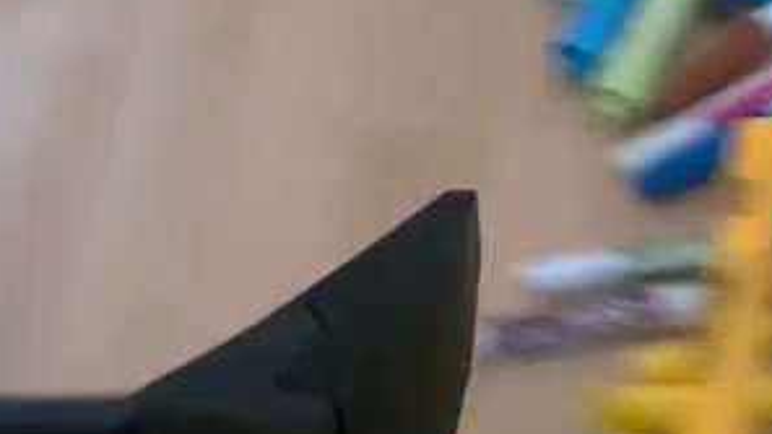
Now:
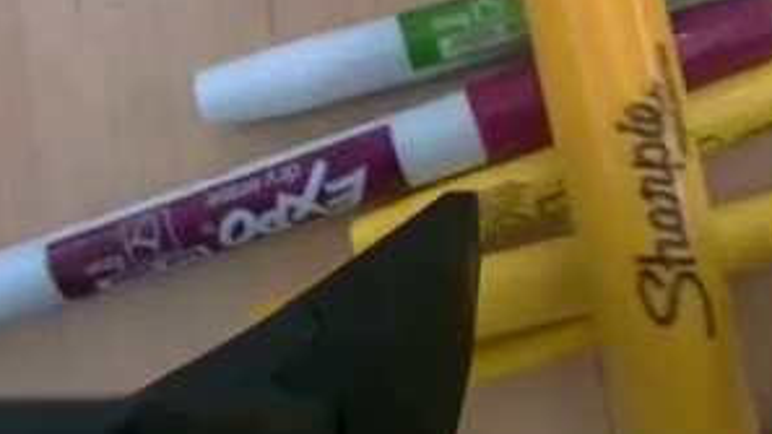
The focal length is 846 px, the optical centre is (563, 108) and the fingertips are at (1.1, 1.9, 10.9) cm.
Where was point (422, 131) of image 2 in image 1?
[670, 299]
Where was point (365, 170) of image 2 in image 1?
[633, 314]
